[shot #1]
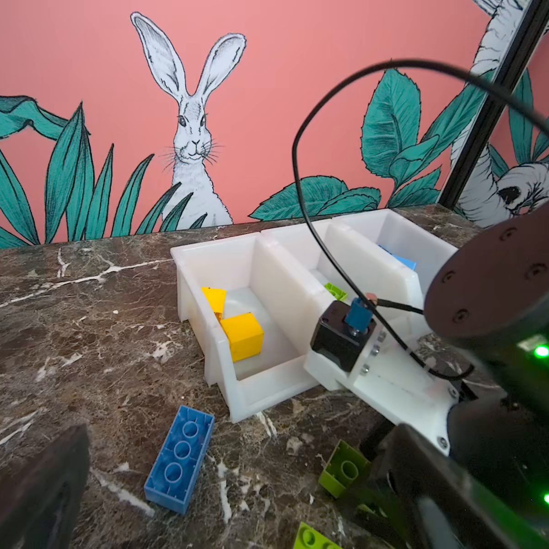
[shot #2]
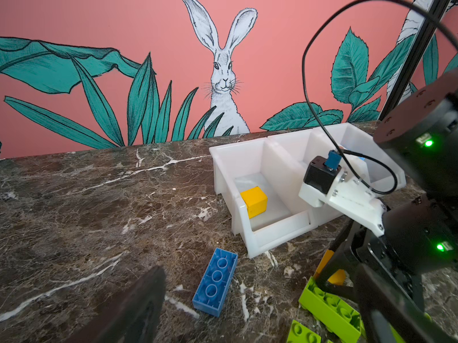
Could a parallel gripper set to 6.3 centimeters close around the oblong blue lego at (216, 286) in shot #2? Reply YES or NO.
YES

